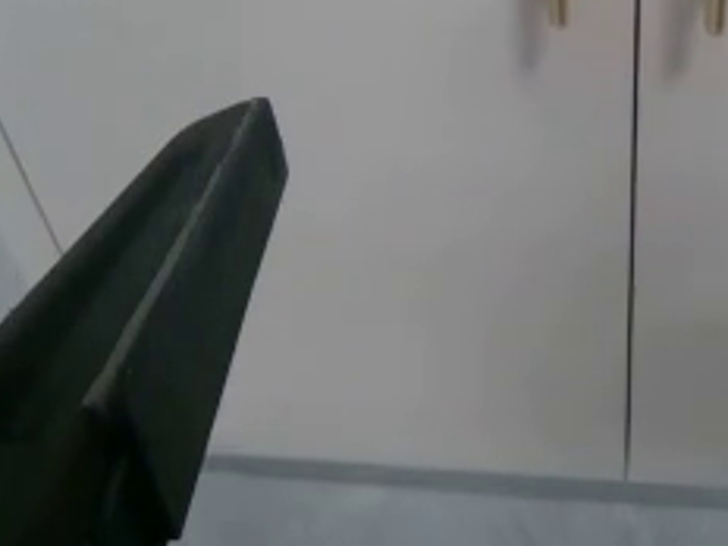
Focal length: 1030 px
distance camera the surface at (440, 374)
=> around 78 centimetres
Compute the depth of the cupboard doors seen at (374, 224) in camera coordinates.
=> around 68 centimetres
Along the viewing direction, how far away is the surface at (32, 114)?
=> around 67 centimetres
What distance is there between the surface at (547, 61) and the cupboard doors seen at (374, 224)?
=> around 18 centimetres
